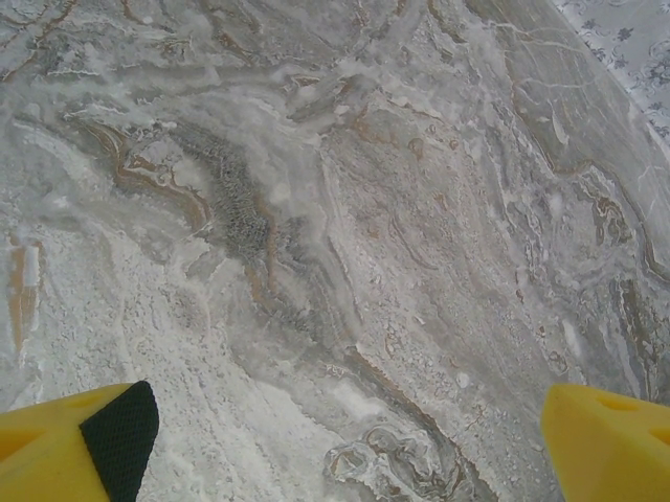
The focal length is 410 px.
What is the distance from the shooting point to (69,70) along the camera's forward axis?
216mm

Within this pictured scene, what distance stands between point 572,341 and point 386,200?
7.76 inches

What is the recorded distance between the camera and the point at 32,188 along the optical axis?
7.96 inches

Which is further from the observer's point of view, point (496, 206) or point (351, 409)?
point (496, 206)

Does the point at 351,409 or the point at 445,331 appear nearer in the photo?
the point at 351,409

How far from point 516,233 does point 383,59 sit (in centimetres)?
16.8

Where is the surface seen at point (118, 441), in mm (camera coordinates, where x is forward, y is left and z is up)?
(80, 44, -38)

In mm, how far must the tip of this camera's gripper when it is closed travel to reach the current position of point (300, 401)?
158

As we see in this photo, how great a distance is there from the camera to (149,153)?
22.6cm

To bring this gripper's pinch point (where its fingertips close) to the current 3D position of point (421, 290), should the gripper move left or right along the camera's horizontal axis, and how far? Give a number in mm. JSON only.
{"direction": "right", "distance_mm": 54}

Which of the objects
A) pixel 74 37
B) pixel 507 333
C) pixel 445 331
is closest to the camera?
pixel 74 37

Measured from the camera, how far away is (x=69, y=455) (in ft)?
0.221

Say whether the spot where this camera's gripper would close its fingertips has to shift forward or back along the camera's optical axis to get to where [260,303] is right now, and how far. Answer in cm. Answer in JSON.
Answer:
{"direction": "forward", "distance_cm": 14.5}

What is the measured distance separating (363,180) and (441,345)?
0.410ft

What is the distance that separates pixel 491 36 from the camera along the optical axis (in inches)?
13.51

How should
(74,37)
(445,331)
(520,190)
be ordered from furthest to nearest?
(520,190) > (445,331) > (74,37)

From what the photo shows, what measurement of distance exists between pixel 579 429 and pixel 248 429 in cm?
18.8

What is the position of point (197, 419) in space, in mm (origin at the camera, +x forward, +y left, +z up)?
(217, 76, -89)

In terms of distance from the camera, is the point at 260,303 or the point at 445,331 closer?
the point at 260,303

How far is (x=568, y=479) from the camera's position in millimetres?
83

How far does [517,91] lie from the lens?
1.135 ft

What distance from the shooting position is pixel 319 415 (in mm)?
243

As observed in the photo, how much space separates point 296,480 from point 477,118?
0.939 feet

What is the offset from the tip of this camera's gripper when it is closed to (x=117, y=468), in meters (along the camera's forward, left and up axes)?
(-0.013, 0.045, -0.008)

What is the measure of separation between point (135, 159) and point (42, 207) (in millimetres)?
51

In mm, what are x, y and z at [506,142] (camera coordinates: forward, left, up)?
(333, -135, 89)

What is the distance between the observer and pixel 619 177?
384mm
